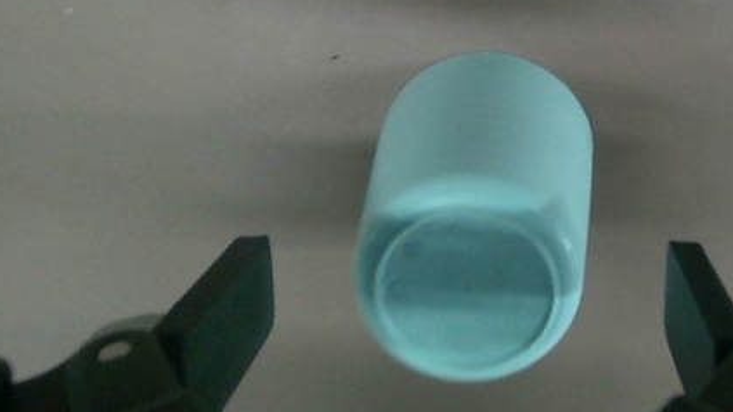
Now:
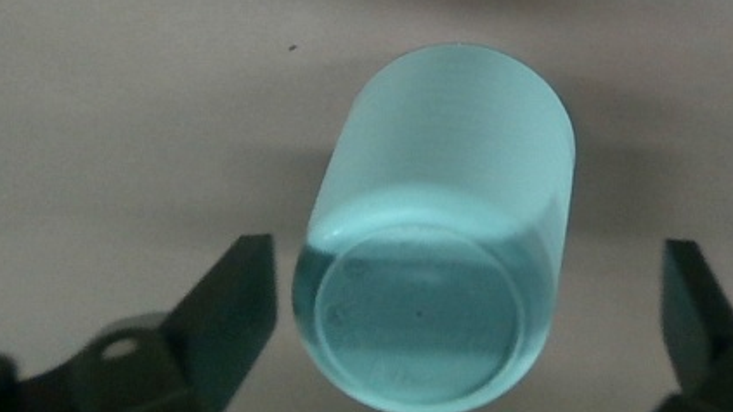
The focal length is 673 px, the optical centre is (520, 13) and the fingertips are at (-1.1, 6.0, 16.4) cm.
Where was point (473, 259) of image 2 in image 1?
[514, 240]
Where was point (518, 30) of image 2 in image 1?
[541, 39]
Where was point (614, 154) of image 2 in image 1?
[626, 150]
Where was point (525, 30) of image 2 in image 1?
[547, 39]
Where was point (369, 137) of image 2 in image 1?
[413, 136]
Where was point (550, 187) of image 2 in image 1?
[575, 178]
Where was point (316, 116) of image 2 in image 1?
[356, 120]
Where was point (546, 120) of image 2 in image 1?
[570, 119]
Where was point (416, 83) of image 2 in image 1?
[454, 87]
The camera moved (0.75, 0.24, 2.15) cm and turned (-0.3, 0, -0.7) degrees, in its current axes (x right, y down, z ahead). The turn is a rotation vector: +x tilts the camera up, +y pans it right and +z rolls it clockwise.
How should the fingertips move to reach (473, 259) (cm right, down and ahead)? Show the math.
Same point in image 1: (514, 240)
Lens distortion: small
Without the rotation = (514, 240) rotated by (0.3, 0, 0.7) degrees = (511, 236)
Parallax in x = 511 − 473 = 38 px
Pixels from centre = 511 − 520 = -9 px
Depth = (focal length × move right − pixels from centre × move ahead) ÷ parallax = (673 × 0.75 − (-9) × 2.15) ÷ 38 = (504.75 − (-19.35)) ÷ 38 = 524.1 ÷ 38 = 13.8 cm
Right of the camera = (x − centre x) × depth ÷ focal length = (473 − 520) × 13.8 ÷ 673 = -1.0 cm
Down from the camera = (y − centre y) × depth ÷ focal length = (259 − 13) × 13.8 ÷ 673 = 5.0 cm
Offset = (right, down, depth) − fingertips = (-1.0, 5.0, 13.8) − (-1.1, 6.0, 16.4) = (0.1, -1.0, -2.6) cm
Would closing now pinch that exact spot? maybe
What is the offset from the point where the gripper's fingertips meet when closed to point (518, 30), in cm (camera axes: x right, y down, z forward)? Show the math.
Same point in image 1: (541, 39)
Lens distortion: small
Without the rotation = (541, 39) rotated by (0.3, 0, 0.7) degrees = (541, 36)
Parallax in x = 541 − 518 = 23 px
Pixels from centre = 541 − 520 = 21 px
Depth = (focal length × move right − pixels from centre × move ahead) ÷ parallax = (673 × 0.75 − 21 × 2.15) ÷ 23 = (504.75 − 45.15) ÷ 23 = 459.6 ÷ 23 = 20.0 cm
Right of the camera = (x − centre x) × depth ÷ focal length = (518 − 520) × 20.0 ÷ 673 = -0.1 cm
Down from the camera = (y − centre y) × depth ÷ focal length = (30 − 13) × 20.0 ÷ 673 = 0.5 cm
Offset = (right, down, depth) − fingertips = (-0.1, 0.5, 20.0) − (-1.1, 6.0, 16.4) = (1.0, -5.5, 3.6) cm
Would closing now pinch that exact spot? no
